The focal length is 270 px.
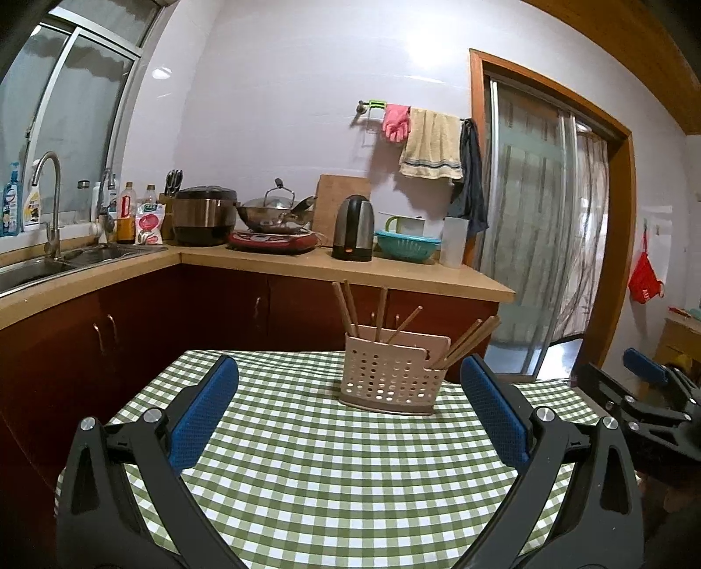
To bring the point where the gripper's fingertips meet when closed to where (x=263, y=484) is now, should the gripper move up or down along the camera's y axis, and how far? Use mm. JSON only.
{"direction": "down", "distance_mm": 232}

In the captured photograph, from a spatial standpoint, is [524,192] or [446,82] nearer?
[446,82]

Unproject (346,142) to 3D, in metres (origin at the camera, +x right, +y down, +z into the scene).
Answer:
(-0.017, -0.700, 1.222)

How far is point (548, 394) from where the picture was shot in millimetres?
500

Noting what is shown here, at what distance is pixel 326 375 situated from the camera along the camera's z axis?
568 millimetres

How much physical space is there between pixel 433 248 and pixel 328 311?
51.7 cm

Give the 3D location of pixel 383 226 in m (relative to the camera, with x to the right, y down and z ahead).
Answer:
(0.141, -0.235, 1.120)

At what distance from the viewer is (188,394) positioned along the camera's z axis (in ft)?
0.260

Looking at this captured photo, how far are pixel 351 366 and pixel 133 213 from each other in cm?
111.6

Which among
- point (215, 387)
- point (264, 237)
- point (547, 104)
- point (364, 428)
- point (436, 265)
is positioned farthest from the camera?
point (547, 104)

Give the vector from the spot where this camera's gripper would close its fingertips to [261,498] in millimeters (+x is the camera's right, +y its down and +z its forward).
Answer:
(-112, 238, 115)

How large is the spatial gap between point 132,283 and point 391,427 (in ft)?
2.480

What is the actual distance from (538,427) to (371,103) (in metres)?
1.380

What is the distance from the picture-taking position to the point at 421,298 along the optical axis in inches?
30.96

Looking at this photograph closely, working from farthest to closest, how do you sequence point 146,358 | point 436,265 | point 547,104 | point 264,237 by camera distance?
point 547,104
point 436,265
point 264,237
point 146,358

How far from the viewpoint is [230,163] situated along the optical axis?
1272 mm

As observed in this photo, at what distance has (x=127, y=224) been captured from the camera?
838 mm

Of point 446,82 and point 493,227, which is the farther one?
point 493,227

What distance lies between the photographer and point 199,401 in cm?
7.7

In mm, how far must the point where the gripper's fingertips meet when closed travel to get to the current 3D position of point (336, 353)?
593

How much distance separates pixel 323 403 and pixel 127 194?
1.153 m

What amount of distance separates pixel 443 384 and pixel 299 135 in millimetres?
1281

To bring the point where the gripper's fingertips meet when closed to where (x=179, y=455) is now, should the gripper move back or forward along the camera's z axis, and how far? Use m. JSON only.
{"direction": "back", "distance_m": 0.071}

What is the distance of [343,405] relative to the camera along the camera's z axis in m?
0.473

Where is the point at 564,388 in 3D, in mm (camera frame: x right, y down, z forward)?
(580, 286, 516)

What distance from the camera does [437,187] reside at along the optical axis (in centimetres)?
123.8

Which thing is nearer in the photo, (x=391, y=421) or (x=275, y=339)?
(x=391, y=421)
